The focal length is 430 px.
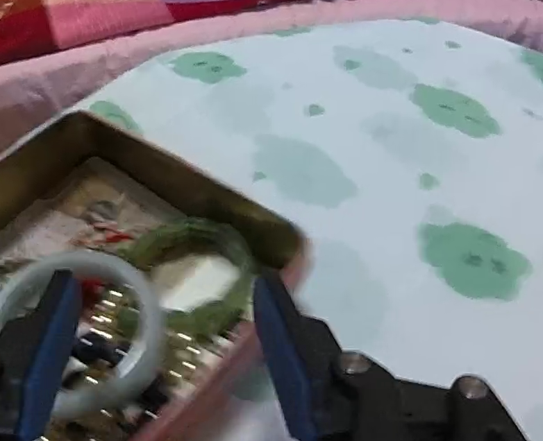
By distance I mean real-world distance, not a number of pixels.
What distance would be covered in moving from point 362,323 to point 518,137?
0.590 feet

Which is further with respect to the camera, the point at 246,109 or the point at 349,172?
the point at 246,109

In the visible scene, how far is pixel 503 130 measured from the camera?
0.264 m

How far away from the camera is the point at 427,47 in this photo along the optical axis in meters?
0.324

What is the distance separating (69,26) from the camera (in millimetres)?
616

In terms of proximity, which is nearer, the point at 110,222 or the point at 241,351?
the point at 241,351

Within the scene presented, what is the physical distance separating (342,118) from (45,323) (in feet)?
0.760

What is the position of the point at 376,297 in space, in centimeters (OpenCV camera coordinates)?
(5.1, 3.7, 19.8)

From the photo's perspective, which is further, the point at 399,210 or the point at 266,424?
the point at 399,210

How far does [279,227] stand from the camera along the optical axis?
171 mm

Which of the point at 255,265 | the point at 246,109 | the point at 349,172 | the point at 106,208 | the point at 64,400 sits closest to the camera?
the point at 64,400

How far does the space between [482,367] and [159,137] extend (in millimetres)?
229

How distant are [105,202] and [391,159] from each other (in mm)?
169

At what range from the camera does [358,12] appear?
722 mm

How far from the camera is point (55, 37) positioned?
614 mm

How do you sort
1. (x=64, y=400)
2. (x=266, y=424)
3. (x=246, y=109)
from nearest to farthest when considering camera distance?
1. (x=64, y=400)
2. (x=266, y=424)
3. (x=246, y=109)

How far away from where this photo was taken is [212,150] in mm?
256

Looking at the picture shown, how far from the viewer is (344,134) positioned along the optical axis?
265mm

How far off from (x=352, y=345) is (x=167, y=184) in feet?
0.388

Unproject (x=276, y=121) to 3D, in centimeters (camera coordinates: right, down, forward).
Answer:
(0.4, -6.3, 27.2)

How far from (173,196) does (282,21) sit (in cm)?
59.4

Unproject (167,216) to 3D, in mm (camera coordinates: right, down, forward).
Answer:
(-54, -2, 216)

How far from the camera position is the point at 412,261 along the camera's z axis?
8.23 inches
